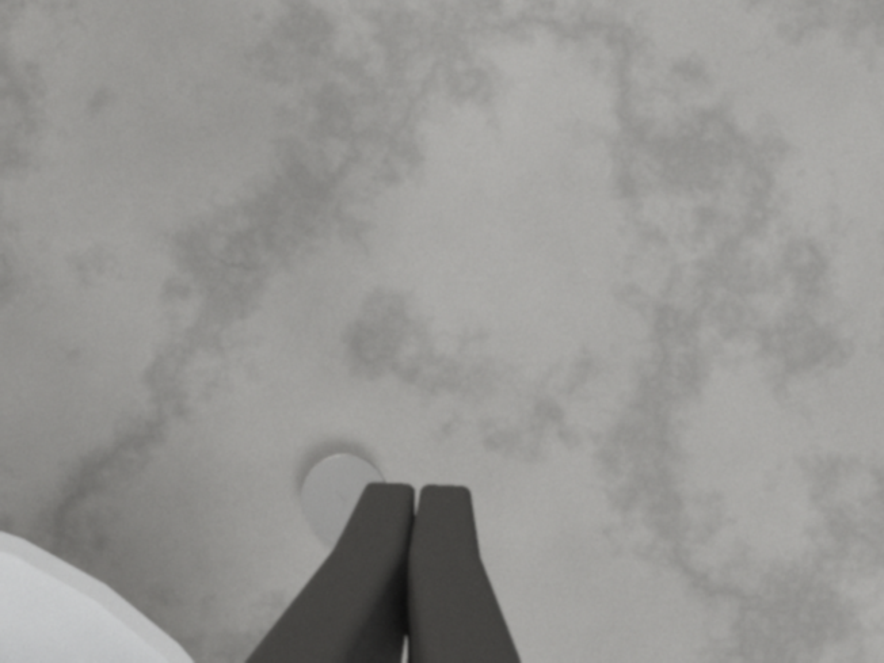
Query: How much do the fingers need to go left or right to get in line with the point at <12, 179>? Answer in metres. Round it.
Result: Left: 0.09 m
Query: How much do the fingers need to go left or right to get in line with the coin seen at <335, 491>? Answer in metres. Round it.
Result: Left: 0.02 m
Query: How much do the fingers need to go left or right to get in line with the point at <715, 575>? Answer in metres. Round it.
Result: Right: 0.06 m
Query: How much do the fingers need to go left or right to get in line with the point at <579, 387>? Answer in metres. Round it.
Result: Right: 0.03 m
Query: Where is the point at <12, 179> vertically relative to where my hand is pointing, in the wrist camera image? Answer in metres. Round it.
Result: Up: 0.06 m
